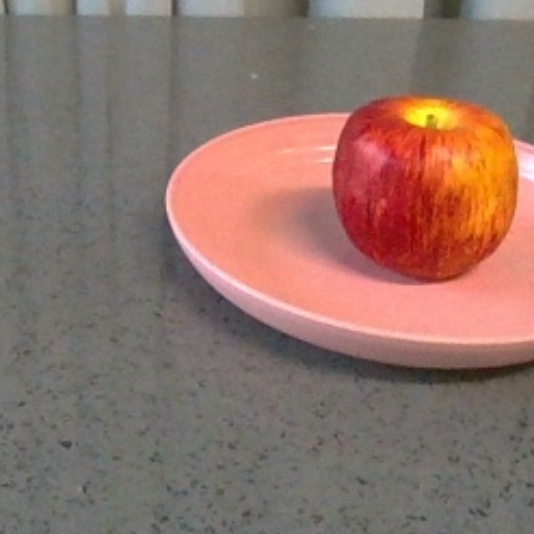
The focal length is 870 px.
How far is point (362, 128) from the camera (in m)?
0.332
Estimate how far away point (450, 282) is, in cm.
34.5
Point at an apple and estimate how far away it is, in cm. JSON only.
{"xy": [426, 171], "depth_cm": 31.0}
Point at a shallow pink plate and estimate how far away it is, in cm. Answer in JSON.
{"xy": [249, 199], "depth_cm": 39.8}
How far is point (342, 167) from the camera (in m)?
0.338
